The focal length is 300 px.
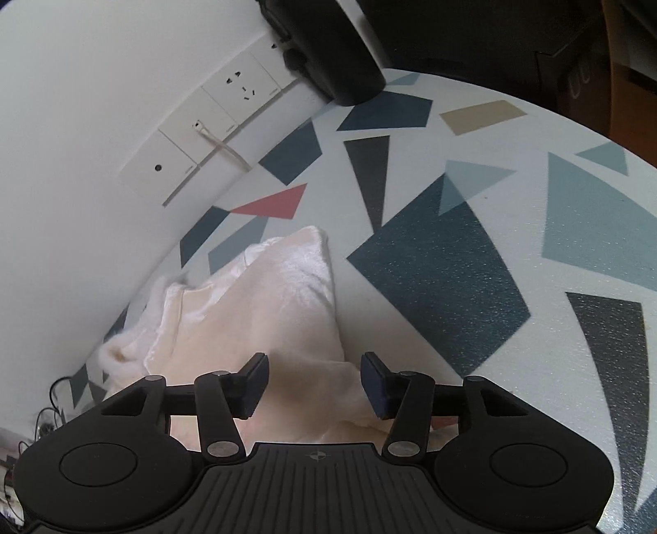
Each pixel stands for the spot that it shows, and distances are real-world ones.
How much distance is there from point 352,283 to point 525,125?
0.231m

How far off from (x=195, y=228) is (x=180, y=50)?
278 millimetres

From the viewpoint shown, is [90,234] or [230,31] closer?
[230,31]

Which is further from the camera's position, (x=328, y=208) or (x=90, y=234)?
(x=90, y=234)

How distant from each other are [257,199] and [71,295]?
0.392 m

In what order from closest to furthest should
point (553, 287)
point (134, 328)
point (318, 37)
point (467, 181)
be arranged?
point (553, 287) → point (467, 181) → point (318, 37) → point (134, 328)

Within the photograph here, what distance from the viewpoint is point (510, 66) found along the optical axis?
0.221 m

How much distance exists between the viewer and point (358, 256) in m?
0.255

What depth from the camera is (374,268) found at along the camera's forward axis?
240 mm

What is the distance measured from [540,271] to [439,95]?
0.258 meters

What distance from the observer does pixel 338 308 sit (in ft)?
0.794

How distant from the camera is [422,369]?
7.19 inches

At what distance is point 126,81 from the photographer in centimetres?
29.2

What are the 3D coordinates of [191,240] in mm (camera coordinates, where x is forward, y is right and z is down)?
(443, -186, -67)

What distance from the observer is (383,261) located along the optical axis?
239mm

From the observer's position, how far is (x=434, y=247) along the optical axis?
0.715 ft

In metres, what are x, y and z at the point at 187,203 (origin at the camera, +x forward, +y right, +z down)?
(0.445, -0.198, -0.126)

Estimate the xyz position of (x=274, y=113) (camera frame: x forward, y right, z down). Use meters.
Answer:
(0.412, -0.060, -0.257)

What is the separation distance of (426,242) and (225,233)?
0.269 meters

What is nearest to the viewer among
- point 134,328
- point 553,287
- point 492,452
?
point 492,452

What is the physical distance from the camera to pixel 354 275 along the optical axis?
248 mm

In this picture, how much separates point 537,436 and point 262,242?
12.55 inches
